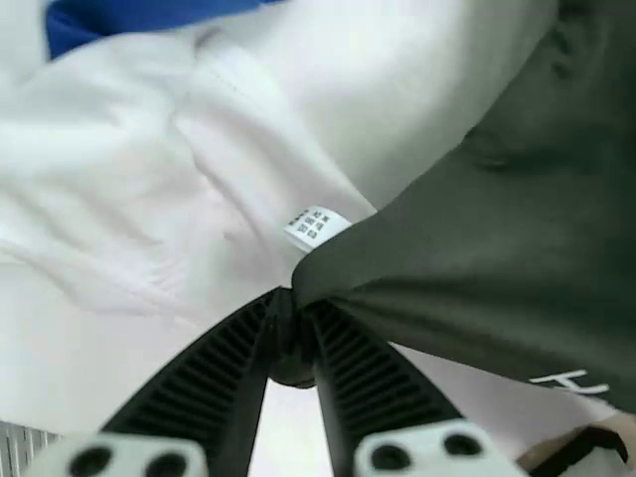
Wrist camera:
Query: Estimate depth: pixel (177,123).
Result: 20.1cm
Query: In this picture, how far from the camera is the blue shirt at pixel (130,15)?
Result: 16.5cm
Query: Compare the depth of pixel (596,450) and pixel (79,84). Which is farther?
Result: pixel (596,450)
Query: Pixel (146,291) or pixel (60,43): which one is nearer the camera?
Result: pixel (60,43)
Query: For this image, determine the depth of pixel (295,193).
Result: 20.6cm
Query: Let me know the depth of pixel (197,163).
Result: 20.6cm
